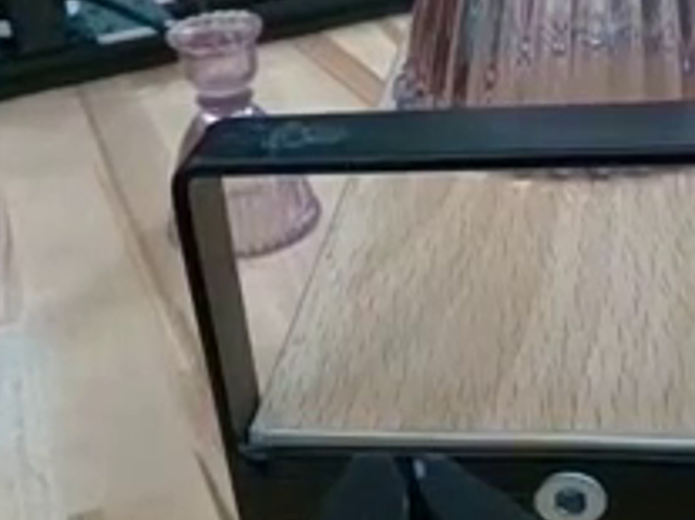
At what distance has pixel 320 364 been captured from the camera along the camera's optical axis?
0.418 feet

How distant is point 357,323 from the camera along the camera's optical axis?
134mm

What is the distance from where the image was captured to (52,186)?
1.840 ft

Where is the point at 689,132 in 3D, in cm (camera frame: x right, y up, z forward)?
(2.9, 1.1, 9.5)

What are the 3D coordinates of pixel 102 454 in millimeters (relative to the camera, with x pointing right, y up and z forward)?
(-82, -65, 356)

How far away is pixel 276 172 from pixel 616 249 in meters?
0.06

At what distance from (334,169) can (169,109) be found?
1.851 ft

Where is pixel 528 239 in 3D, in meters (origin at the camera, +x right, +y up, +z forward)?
(0.024, 0.002, 0.146)

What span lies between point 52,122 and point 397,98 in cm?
49.4

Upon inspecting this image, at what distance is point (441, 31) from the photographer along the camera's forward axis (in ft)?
0.59

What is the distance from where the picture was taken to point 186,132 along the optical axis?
2.001 feet

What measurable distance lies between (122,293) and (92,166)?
151 millimetres

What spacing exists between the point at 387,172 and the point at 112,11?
0.68 meters

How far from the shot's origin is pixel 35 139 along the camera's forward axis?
629mm

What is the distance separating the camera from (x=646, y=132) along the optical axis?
0.10 m

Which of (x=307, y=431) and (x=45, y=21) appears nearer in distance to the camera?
(x=307, y=431)

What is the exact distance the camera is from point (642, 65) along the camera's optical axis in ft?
0.52

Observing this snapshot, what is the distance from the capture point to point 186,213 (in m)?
0.10

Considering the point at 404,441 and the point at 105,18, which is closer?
the point at 404,441
